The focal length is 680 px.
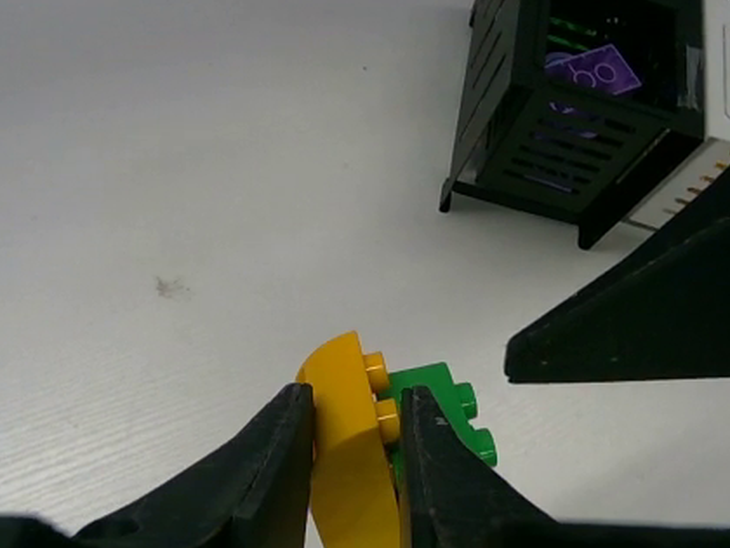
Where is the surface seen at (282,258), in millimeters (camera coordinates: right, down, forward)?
(-50, -9, 419)

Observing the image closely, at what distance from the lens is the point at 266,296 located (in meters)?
0.406

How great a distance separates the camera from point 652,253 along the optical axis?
0.523ft

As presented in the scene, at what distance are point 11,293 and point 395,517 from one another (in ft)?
1.026

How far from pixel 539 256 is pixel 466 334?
80 mm

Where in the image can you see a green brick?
(449, 411)

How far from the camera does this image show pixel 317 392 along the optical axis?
14.8cm

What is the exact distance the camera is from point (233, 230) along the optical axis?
0.420 metres

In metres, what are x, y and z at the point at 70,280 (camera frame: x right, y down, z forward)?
(-0.168, 0.004, 0.389)

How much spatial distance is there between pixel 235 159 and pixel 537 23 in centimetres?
20.0

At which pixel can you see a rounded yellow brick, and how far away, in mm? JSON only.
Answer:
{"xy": [348, 487], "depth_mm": 140}

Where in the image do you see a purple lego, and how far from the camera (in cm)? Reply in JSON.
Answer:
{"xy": [593, 72], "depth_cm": 39.1}

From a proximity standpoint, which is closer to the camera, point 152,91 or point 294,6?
point 152,91

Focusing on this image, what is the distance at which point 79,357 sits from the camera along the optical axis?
14.61 inches

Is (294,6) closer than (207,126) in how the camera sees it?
No

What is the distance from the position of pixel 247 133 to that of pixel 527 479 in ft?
0.915

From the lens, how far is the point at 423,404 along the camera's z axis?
12.8cm

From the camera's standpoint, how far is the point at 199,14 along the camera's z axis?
485 mm

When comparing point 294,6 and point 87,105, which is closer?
point 87,105

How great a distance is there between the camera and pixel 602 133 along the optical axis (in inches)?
14.51
